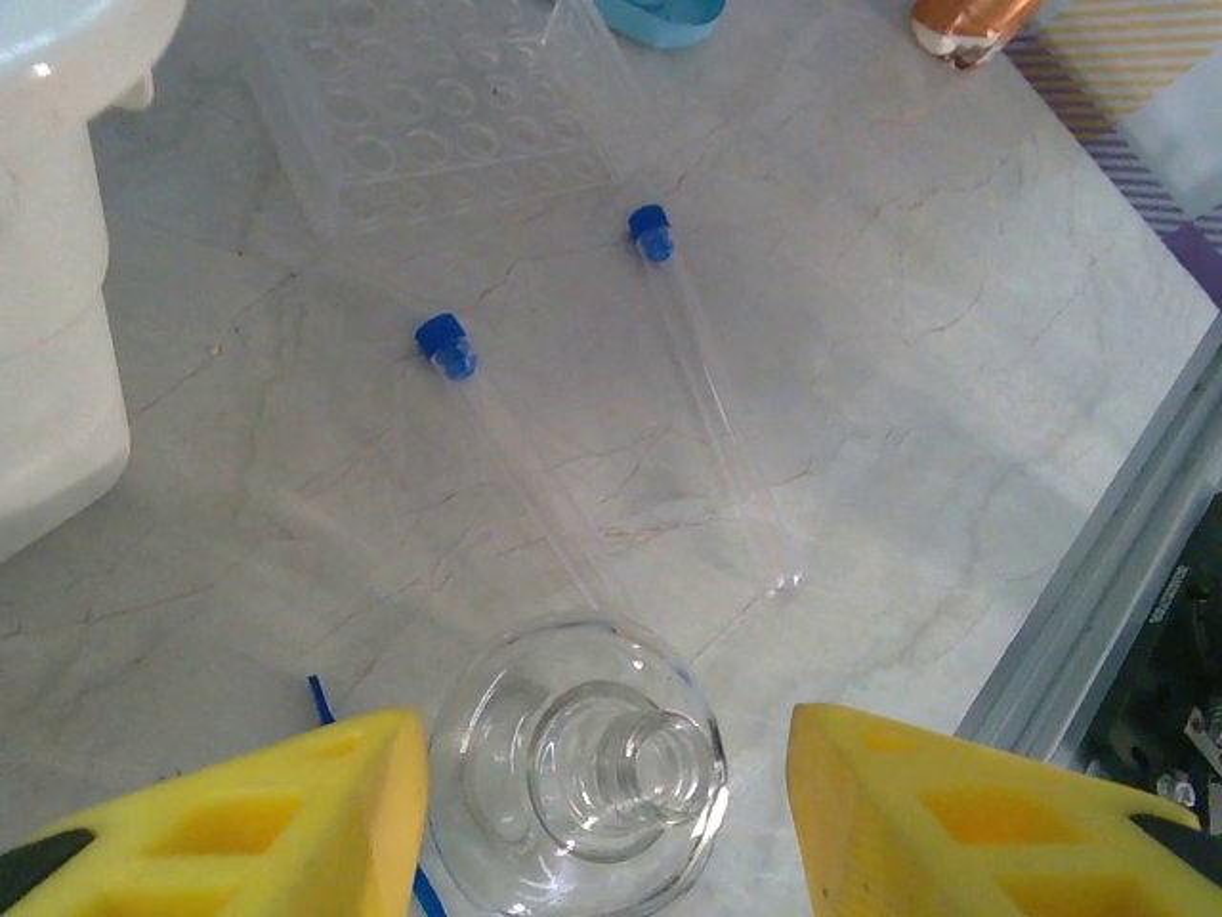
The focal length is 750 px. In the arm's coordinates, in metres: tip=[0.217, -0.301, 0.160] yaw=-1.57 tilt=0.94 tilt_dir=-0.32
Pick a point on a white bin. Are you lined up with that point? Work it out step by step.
White bin: pixel (58, 344)
Going straight down, the gripper lands at: (410, 772)
Error right in the picture ≈ -0.083 m
Error up in the picture ≈ 0.065 m
Picture right, in the arm's axes = (cos(yaw), sin(yaw)) = (cos(-1.57), sin(-1.57)) = (0.001, -1.000)
Picture up, in the arm's axes = (-sin(yaw), cos(yaw)) = (1.000, 0.001)
Move = error right × picture right + error up × picture up = -0.083 × (0.001, -1.000) + 0.065 × (1.000, 0.001) = (0.065, 0.083) m
Goal = tip + move = (0.217, -0.301) + (0.065, 0.083) = (0.282, -0.218) m
Length of the move = √(0.065² + 0.083²) = 0.105 m
Lined up (within 0.02 m)? 0.105 ≥ 0.02, so no
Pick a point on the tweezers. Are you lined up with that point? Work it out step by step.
Tweezers: pixel (319, 702)
Going straight down, the gripper lands at: (410, 772)
Error right in the picture ≈ -0.028 m
Error up in the picture ≈ 0.018 m
Picture right, in the arm's axes = (cos(yaw), sin(yaw)) = (cos(-1.57), sin(-1.57)) = (0.001, -1.000)
Picture up, in the arm's axes = (-sin(yaw), cos(yaw)) = (1.000, 0.001)
Move = error right × picture right + error up × picture up = -0.028 × (0.001, -1.000) + 0.018 × (1.000, 0.001) = (0.018, 0.028) m
Goal = tip + move = (0.217, -0.301) + (0.018, 0.028) = (0.235, -0.273) m
Length of the move = √(0.018² + 0.028²) = 0.033 m
Lined up (within 0.02 m)? 0.033 ≥ 0.02, so no
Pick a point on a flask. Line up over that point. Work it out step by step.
Flask: pixel (583, 774)
Going straight down, the gripper lands at: (410, 772)
Error right in the picture ≈ 0.047 m
Error up in the picture ≈ 0.000 m
Picture right, in the arm's axes = (cos(yaw), sin(yaw)) = (cos(-1.57), sin(-1.57)) = (0.001, -1.000)
Picture up, in the arm's axes = (-sin(yaw), cos(yaw)) = (1.000, 0.001)
Move = error right × picture right + error up × picture up = 0.047 × (0.001, -1.000) + 0.000 × (1.000, 0.001) = (0.000, -0.047) m
Goal = tip + move = (0.217, -0.301) + (0.000, -0.047) = (0.217, -0.348) m
Length of the move = √(0.000² + (-0.047)²) = 0.047 m
Lined up before moving (within 0.02 m)? 0.047 ≥ 0.02, so no
